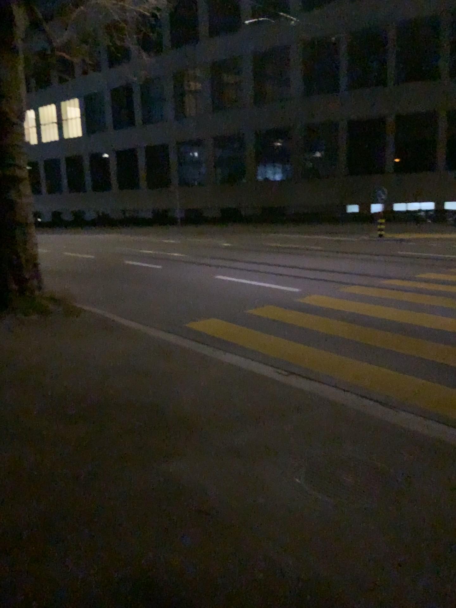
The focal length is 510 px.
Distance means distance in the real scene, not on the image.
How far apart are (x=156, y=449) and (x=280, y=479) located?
2.95 feet

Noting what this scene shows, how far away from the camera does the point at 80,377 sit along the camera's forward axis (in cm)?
493

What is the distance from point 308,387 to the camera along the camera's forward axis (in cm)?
471

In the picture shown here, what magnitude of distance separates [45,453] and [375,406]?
2.56m

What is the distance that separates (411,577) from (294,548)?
508 millimetres

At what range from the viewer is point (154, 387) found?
472cm

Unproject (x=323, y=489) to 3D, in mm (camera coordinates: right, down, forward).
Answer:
(544, 1087, 2887)

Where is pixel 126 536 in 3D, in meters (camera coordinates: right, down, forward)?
(-0.49, 1.17, 2.49)

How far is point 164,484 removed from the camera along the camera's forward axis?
2.95m

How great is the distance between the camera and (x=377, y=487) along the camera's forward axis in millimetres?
2908

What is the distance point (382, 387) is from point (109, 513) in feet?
9.14

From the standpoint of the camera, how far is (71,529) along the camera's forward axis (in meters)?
2.56

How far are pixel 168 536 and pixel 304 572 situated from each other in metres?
0.67

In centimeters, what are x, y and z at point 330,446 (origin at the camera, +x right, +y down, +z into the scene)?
(70, 101, 345)

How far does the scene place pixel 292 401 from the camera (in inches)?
171

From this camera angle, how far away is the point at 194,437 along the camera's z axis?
3.61 meters

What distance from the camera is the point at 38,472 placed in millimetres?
3115
